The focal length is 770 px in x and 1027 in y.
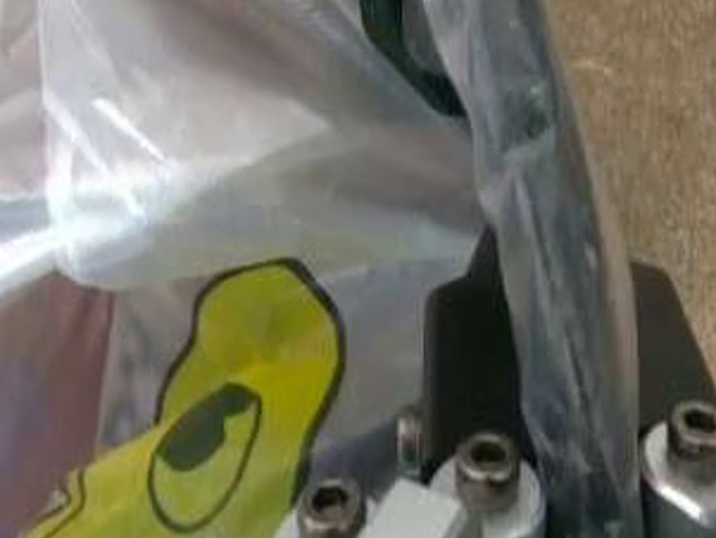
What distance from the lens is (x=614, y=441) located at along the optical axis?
0.290ft

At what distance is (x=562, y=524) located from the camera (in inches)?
3.61

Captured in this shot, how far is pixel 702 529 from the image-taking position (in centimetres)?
8.3

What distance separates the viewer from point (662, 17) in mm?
376
